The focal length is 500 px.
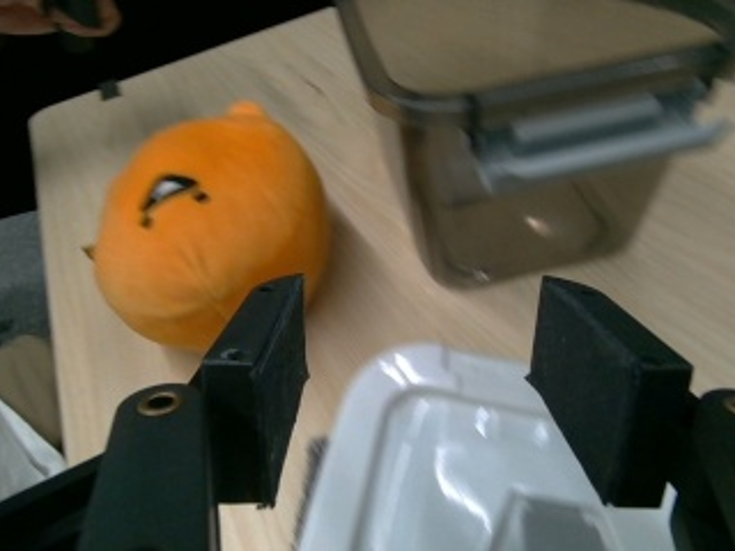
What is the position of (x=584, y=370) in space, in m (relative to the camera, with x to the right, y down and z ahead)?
(0.037, 0.016, 0.084)

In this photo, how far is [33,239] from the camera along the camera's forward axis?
153.6cm

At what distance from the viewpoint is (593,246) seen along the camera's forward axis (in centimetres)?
27.8

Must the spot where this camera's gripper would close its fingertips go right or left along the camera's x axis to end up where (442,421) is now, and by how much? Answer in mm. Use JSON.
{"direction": "right", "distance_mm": 20}

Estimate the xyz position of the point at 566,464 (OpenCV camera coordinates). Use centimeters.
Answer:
(7.5, 7.2, 18.8)

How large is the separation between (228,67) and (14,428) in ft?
1.316

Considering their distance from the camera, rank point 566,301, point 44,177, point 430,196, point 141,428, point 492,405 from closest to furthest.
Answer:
point 141,428 < point 566,301 < point 492,405 < point 430,196 < point 44,177

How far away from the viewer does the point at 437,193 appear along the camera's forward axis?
23.1cm

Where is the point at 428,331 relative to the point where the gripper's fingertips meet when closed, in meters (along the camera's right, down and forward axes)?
(0.023, 0.024, 0.160)

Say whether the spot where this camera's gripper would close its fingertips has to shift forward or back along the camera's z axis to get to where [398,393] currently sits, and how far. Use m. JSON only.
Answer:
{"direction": "forward", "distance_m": 0.092}

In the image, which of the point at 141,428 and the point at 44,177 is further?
the point at 44,177

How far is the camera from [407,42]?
37.0 centimetres

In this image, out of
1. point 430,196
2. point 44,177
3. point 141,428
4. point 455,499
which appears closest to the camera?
point 141,428

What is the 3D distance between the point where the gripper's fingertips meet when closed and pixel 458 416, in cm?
10.3

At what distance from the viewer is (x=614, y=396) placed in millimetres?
74

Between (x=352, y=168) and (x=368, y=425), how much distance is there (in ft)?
0.785

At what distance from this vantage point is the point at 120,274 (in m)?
0.226

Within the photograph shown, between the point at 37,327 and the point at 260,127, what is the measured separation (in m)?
1.305

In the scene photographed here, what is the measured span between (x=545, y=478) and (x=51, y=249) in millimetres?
370

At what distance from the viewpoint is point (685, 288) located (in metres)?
0.267

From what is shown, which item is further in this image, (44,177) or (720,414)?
(44,177)

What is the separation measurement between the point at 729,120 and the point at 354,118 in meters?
0.288

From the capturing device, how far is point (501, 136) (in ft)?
0.636

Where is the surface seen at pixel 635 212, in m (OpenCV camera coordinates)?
(0.141, -0.033, 0.261)

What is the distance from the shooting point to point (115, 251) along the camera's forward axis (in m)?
0.229

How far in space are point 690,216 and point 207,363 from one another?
32.2 centimetres
